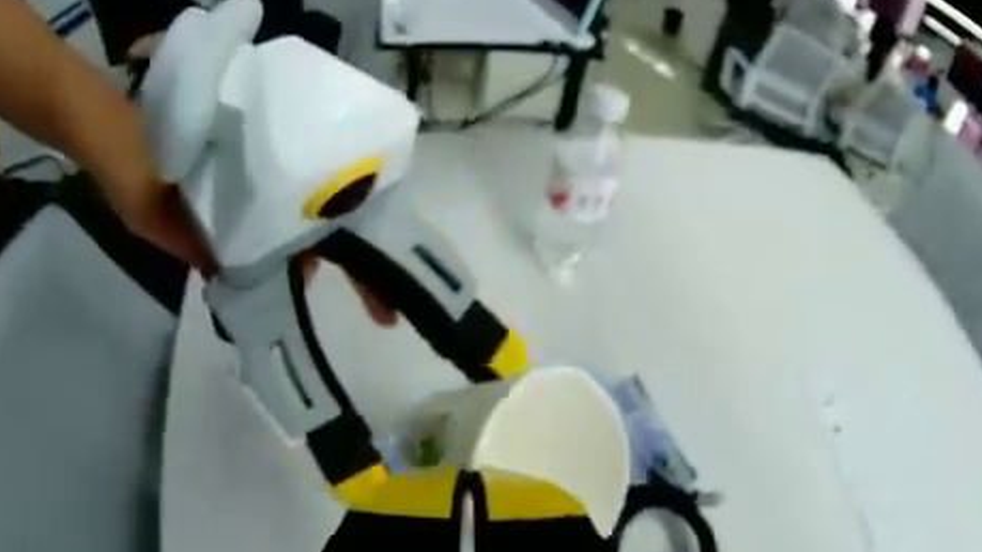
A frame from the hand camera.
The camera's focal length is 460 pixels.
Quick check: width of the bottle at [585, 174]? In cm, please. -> Just about 5.8 centimeters.
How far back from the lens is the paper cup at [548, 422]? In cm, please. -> That's 14.0 centimeters.
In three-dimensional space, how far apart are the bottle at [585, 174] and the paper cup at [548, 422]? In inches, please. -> roughly 10.3 inches
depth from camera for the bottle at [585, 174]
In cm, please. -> Close to 35.6 centimeters.
